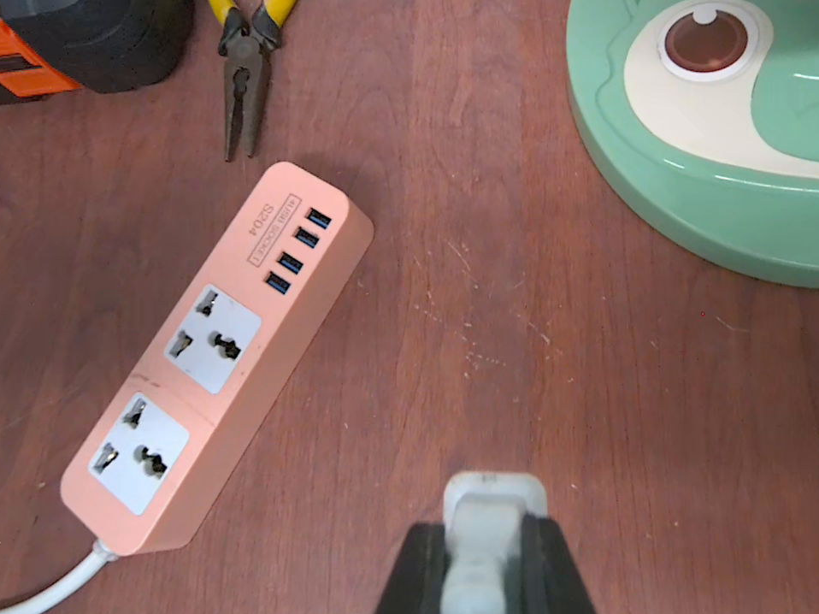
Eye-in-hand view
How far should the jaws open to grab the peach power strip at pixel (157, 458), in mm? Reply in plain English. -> Measured across, the peach power strip at pixel (157, 458) comes to 59 millimeters.
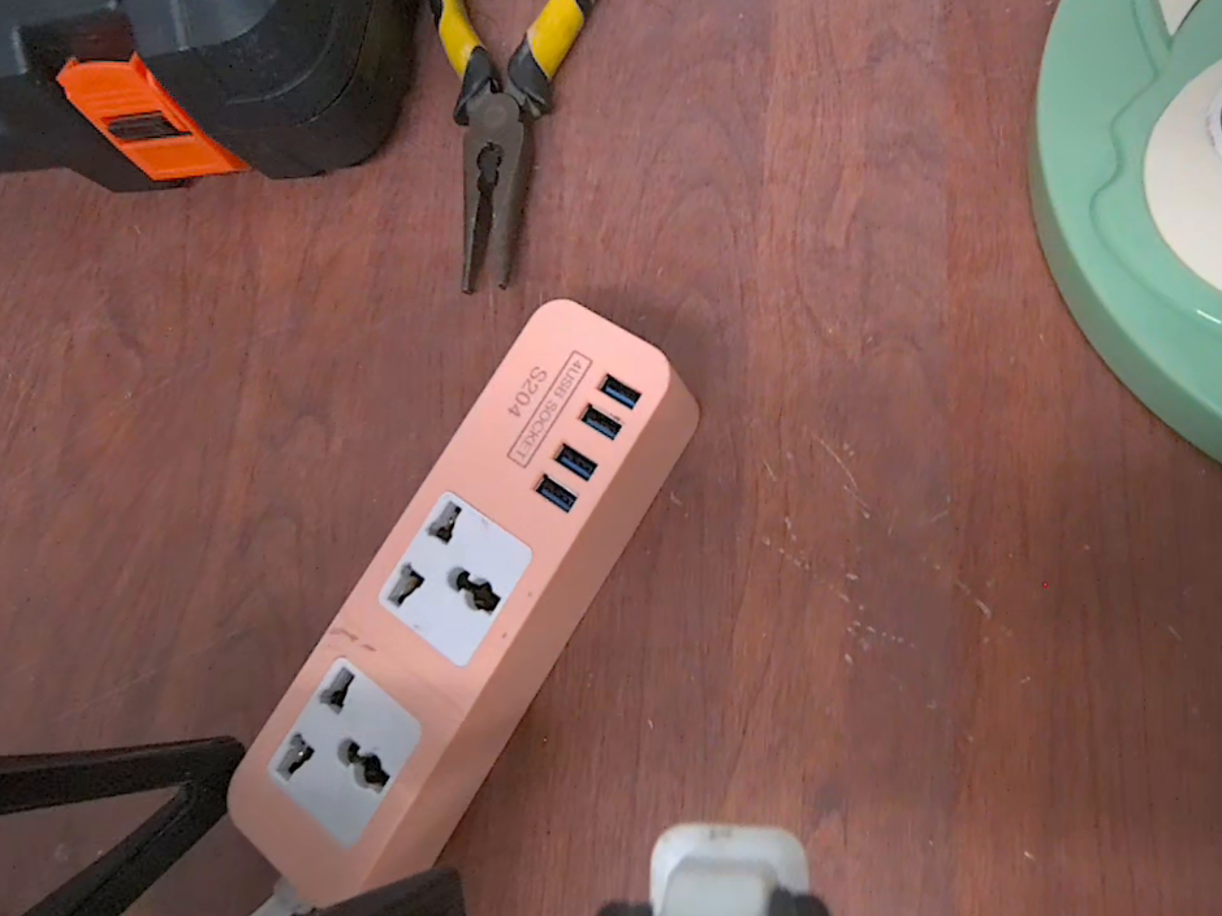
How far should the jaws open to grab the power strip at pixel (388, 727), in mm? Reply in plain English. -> Measured across, the power strip at pixel (388, 727) comes to 56 millimeters.
